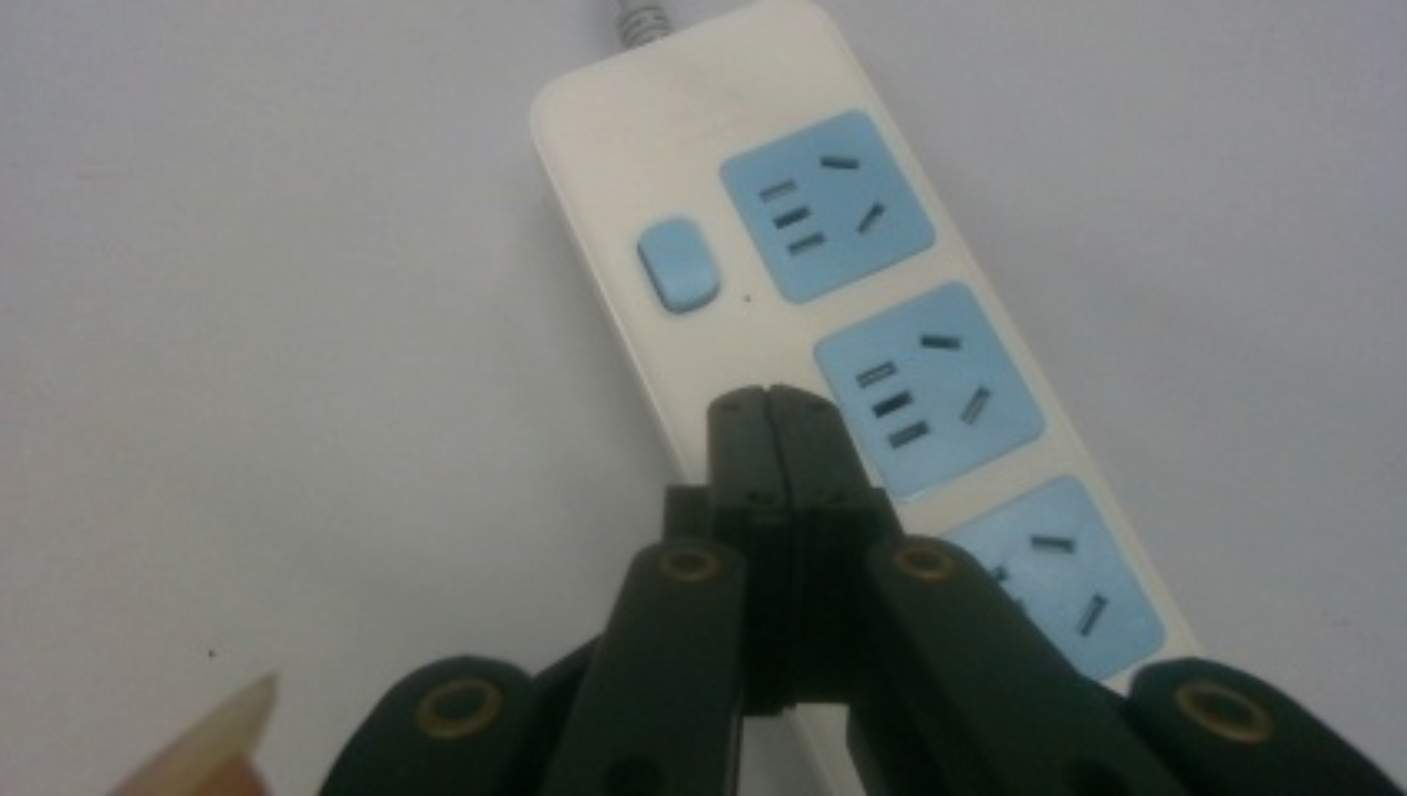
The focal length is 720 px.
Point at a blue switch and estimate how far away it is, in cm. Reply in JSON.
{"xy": [675, 263], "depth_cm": 14.0}
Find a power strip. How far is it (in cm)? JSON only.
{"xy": [864, 333], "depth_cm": 13.8}
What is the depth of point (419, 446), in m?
0.162
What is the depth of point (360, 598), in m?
0.154
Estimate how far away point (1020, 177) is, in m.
0.180
